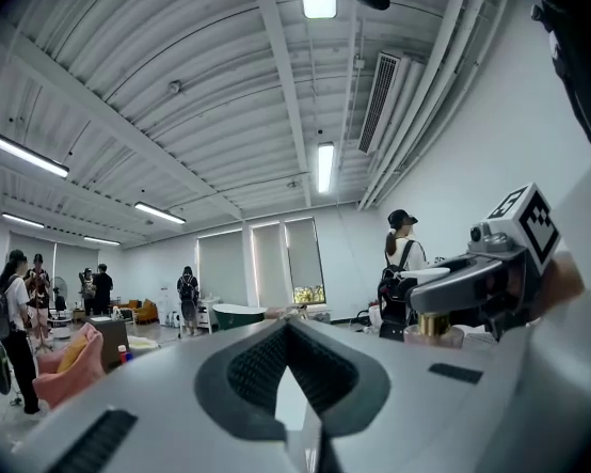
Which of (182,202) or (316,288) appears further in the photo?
(316,288)

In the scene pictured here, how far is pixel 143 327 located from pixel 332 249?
5.683 metres

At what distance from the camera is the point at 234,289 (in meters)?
3.933

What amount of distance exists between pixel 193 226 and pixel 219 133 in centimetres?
332.3

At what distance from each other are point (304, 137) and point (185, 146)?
1552 mm

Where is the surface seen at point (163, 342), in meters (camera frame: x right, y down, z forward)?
(-2.773, 2.246, 2.393)

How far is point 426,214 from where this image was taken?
80.32 inches

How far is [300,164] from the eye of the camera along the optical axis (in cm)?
220.4

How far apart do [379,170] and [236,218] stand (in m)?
3.171

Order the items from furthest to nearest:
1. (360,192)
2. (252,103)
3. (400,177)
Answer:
(360,192) → (400,177) → (252,103)

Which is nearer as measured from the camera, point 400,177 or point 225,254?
point 400,177

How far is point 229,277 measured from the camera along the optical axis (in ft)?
13.168

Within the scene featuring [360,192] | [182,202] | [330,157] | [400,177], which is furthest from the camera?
[360,192]

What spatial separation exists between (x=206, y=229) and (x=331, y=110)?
4292 millimetres

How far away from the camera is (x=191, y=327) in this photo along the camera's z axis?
3.148m

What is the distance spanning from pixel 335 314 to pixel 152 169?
4.511 metres

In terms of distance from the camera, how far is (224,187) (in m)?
2.777

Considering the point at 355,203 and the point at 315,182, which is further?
the point at 355,203

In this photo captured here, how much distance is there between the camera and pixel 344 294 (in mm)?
3546

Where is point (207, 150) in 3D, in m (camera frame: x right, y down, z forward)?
(-1.150, -1.164, 1.824)

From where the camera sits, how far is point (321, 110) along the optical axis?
5.038 ft

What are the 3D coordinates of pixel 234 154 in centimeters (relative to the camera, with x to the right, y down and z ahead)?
(-84.1, -115.8, 202.4)

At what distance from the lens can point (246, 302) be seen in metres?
3.831
